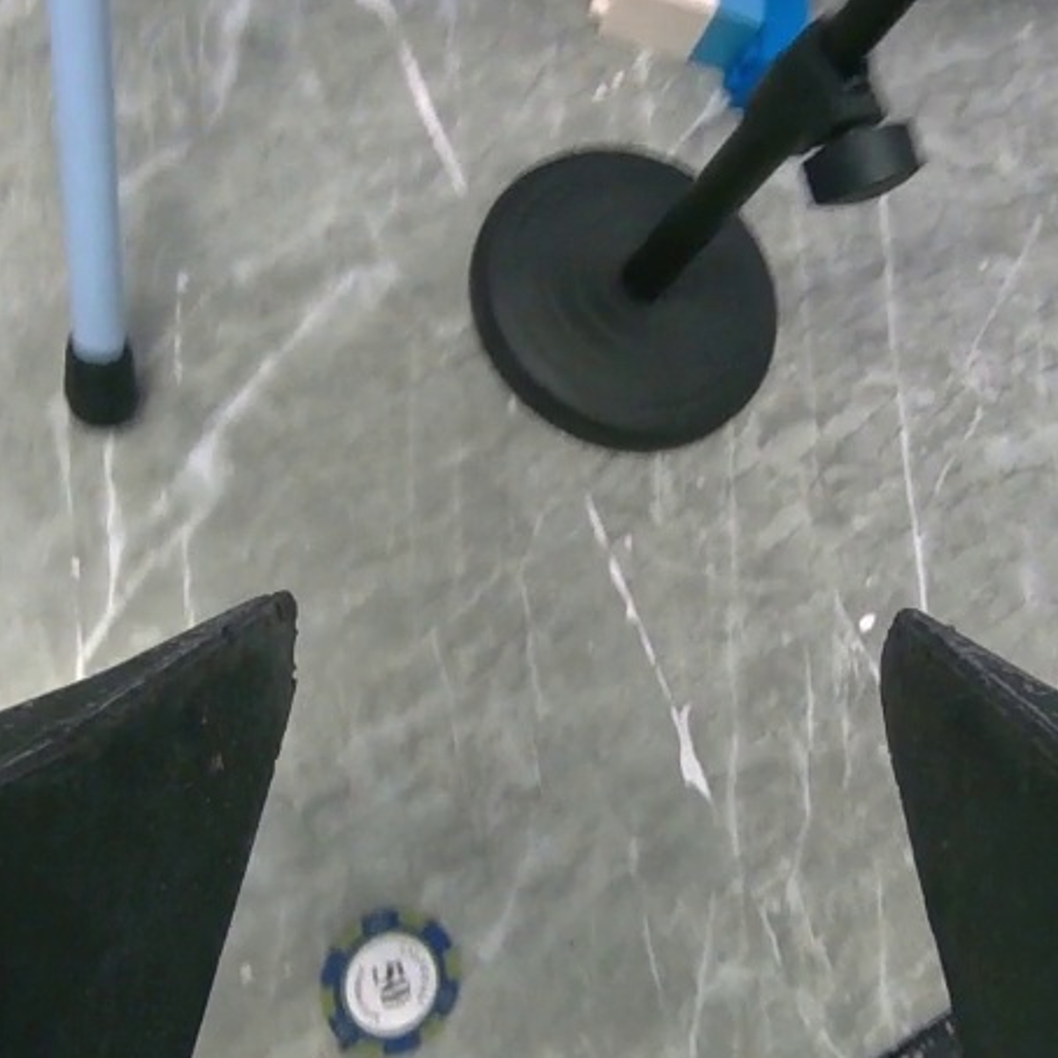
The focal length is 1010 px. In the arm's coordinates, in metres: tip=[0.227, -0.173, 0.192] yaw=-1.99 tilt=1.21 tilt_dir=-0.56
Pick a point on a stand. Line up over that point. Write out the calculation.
Stand: at (625, 311)
Going straight down, the gripper lands at: (403, 721)
Gap right in the image: about 0.062 m
Gap up in the image: about 0.140 m
Image right, in the arm's axes = (cos(yaw), sin(yaw)) = (cos(-1.99), sin(-1.99)) = (-0.407, -0.913)
Image up, in the arm's axes = (-sin(yaw), cos(yaw)) = (0.913, -0.407)
Move = gap right * image right + gap up * image up = 0.062 * (-0.407, -0.913) + 0.140 * (0.913, -0.407) = (0.103, -0.114) m
Goal = tip + move = (0.227, -0.173) + (0.103, -0.114) = (0.330, -0.287) m
Length of the move = sqrt(0.103^2 + (-0.114)^2) = 0.154 m
Already lined up (within 0.02 m)? 0.154 >= 0.02, so no
